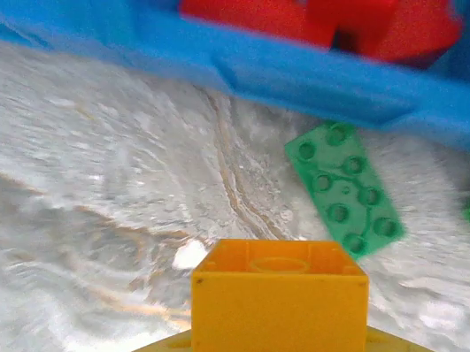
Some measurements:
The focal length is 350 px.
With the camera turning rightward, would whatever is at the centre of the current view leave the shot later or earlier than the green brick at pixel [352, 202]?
earlier
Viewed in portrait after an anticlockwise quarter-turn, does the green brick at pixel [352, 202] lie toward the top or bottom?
top
